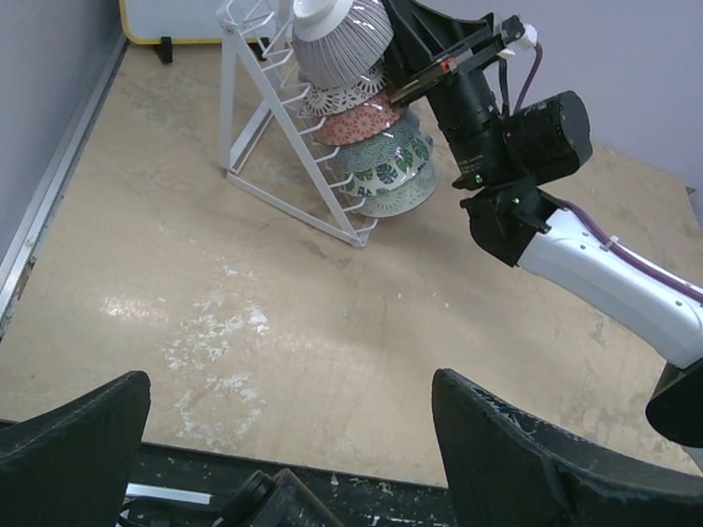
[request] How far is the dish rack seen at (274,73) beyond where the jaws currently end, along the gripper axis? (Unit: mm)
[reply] 408 millimetres
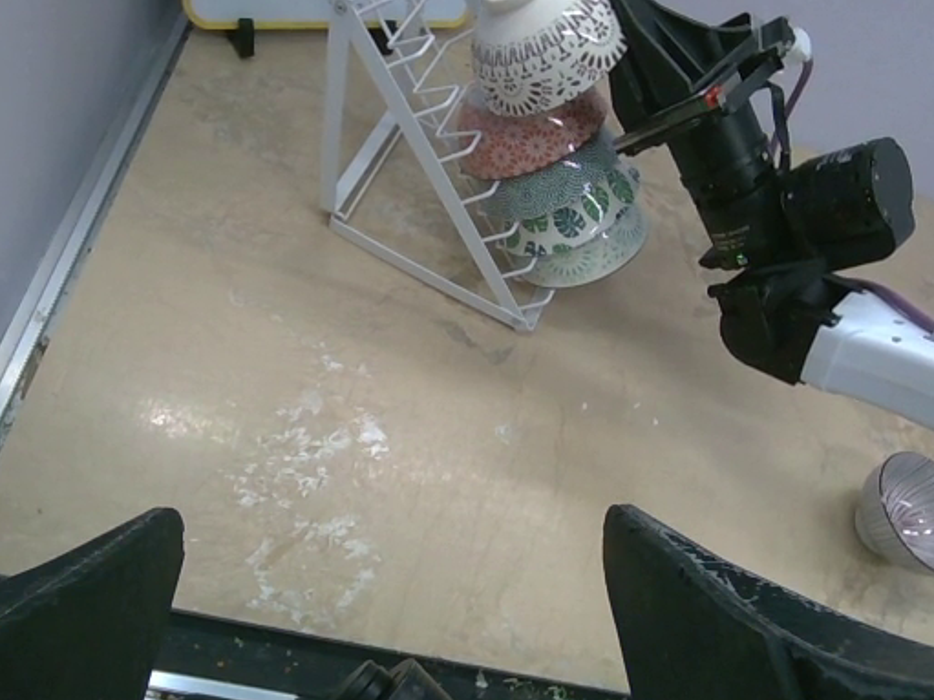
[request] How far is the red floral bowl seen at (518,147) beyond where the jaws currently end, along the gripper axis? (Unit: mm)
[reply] 383 millimetres
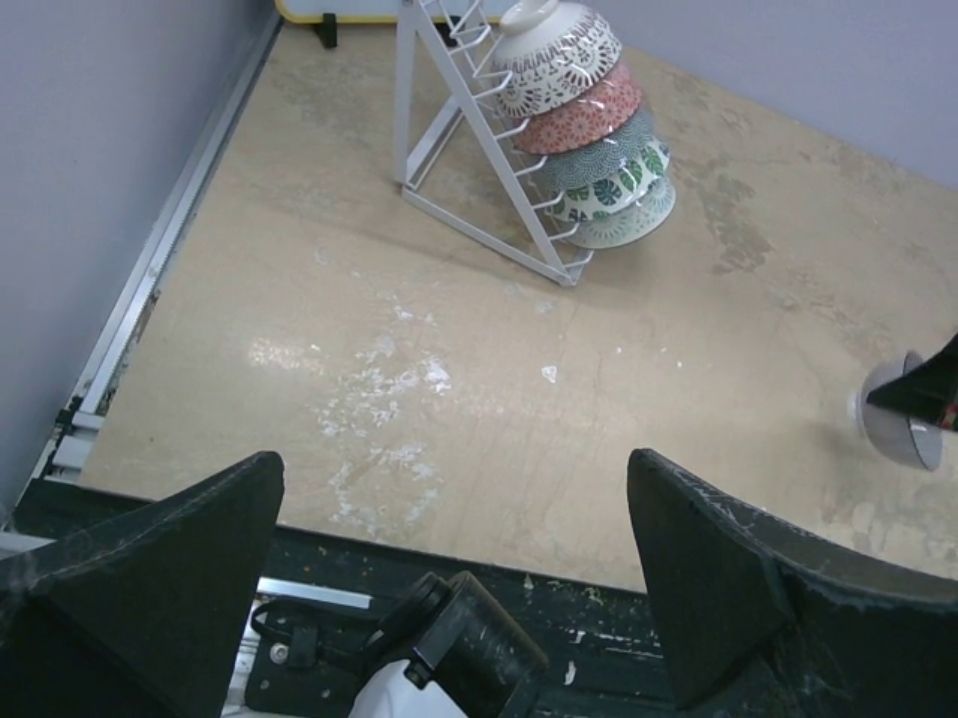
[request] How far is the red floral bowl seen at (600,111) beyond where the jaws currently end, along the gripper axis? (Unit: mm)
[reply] 376 millimetres
